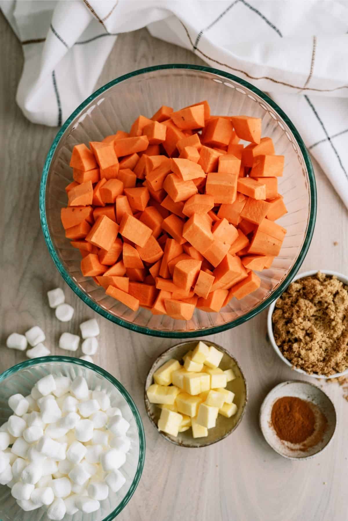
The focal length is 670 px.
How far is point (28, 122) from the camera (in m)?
0.667
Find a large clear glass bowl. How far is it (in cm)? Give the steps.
Position in the image: (177, 96)
Edges: (88, 98), (286, 285)
Size in pixels = sqrt((286 - 88)^2 + (285 - 98)^2) = 272 px
Physical size: about 25.3 cm
Distance from the camera = focal length * physical size / size in pixels = 670 * 25.3 / 272 = 62.3 cm
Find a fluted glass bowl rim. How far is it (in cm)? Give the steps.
Position in the image: (204, 330)
Edges: (43, 230), (314, 184)
Size in pixels = sqrt((314 - 43)^2 + (230 - 184)^2) = 275 px
Physical size: about 24.5 cm
Distance from the camera = focal length * physical size / size in pixels = 670 * 24.5 / 275 = 59.7 cm
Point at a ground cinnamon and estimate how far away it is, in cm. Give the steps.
Position in the image: (293, 419)
Edges: (280, 398), (304, 440)
Size in pixels = sqrt((304 - 280)^2 + (440 - 398)^2) = 48 px
Physical size: about 4.8 cm
Distance from the camera = focal length * physical size / size in pixels = 670 * 4.8 / 48 = 67.0 cm
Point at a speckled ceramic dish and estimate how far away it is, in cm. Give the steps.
Position in the image: (221, 420)
Edges: (178, 344), (219, 440)
Size in pixels = sqrt((219 - 178)^2 + (440 - 344)^2) = 104 px
Physical size: about 10.2 cm
Distance from the camera = focal length * physical size / size in pixels = 670 * 10.2 / 104 = 65.7 cm
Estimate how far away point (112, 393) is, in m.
0.637
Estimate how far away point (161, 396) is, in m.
0.641
